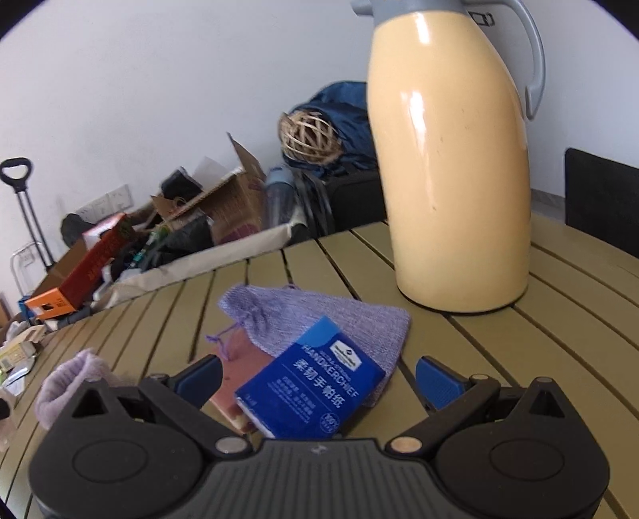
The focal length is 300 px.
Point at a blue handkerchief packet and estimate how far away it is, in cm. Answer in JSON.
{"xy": [315, 383], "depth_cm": 16.0}
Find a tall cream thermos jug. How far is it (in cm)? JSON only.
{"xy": [455, 168], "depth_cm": 18.3}
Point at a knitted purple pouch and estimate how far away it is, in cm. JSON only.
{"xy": [319, 305], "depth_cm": 23.7}
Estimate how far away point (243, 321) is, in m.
0.215
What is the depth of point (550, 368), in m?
0.157
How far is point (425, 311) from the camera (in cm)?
25.7
